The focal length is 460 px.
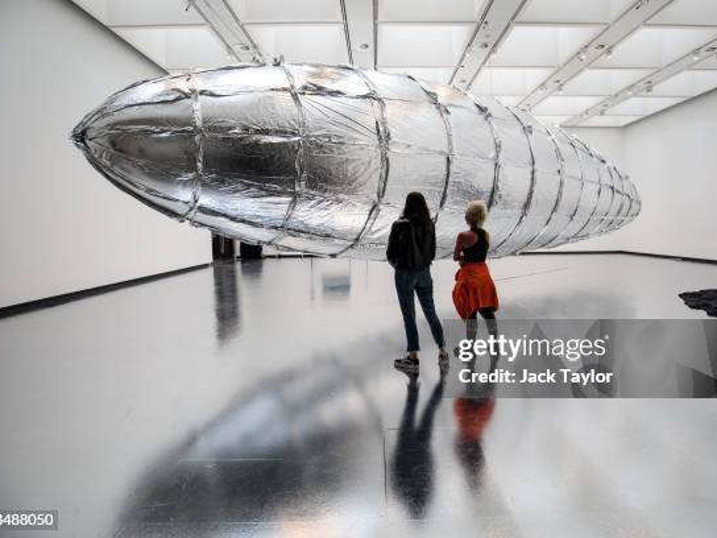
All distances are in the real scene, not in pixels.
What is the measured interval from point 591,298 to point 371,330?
13.6 ft

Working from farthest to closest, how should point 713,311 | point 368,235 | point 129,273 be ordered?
point 129,273 > point 713,311 > point 368,235

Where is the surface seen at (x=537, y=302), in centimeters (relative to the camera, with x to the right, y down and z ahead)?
(277, 52, 714)

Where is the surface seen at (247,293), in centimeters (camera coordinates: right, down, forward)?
(-206, 45, 869)

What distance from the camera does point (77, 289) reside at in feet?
27.5

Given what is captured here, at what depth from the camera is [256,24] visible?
327 inches

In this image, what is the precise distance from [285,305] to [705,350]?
533cm

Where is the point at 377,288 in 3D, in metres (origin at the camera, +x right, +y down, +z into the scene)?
(0.39, 0.38, 9.34)

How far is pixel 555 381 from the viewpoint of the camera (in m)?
3.58

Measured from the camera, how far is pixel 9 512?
2060mm

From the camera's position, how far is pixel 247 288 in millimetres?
9531

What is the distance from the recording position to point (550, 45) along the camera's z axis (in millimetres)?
9811

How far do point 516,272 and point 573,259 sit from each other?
573 cm

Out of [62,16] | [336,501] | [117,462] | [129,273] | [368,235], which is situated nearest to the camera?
[336,501]

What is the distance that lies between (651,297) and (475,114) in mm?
5374

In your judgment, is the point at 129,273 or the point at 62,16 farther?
the point at 129,273

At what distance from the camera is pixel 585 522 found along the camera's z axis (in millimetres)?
1894

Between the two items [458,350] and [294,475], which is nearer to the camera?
[294,475]

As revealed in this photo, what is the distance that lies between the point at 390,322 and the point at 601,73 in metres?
10.2

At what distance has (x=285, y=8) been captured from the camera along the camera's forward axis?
7.98 m

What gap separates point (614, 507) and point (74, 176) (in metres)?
9.21

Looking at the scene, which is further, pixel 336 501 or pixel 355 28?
pixel 355 28

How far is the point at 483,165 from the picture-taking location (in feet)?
13.2
